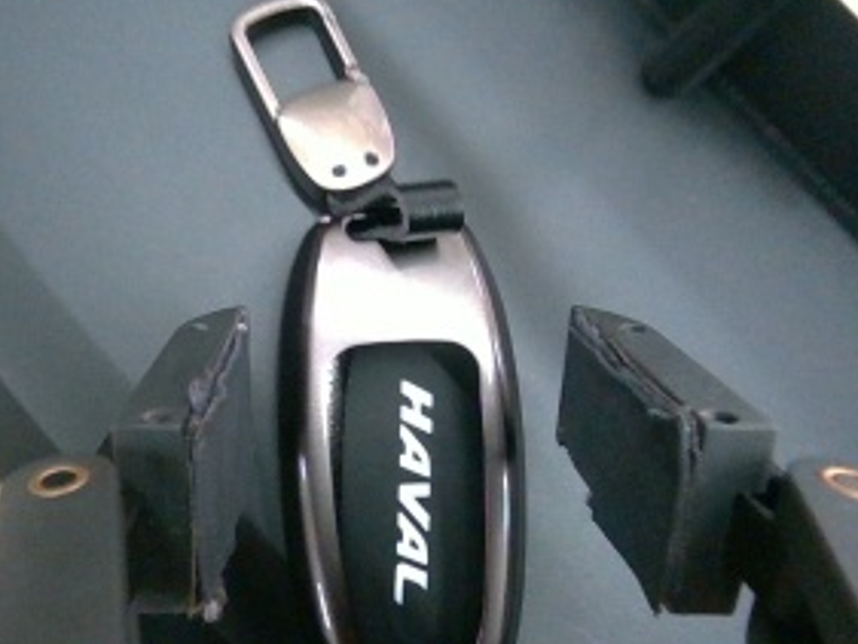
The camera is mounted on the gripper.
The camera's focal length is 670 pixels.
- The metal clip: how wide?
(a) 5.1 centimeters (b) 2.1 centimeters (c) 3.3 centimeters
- (b)
